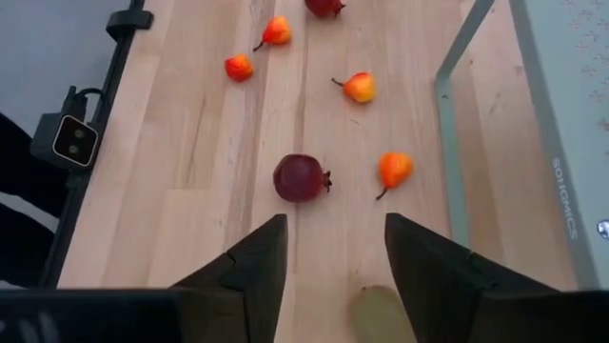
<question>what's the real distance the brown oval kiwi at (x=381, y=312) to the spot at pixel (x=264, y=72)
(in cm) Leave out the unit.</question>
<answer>28</answer>
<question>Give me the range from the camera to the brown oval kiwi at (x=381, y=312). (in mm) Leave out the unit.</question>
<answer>228</answer>
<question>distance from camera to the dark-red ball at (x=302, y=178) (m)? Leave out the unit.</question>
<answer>0.27</answer>
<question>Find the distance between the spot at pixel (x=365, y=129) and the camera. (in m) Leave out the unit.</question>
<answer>0.33</answer>
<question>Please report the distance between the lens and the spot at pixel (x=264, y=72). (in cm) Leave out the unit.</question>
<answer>36</answer>
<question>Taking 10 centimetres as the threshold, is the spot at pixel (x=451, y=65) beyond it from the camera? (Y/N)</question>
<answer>Y.</answer>
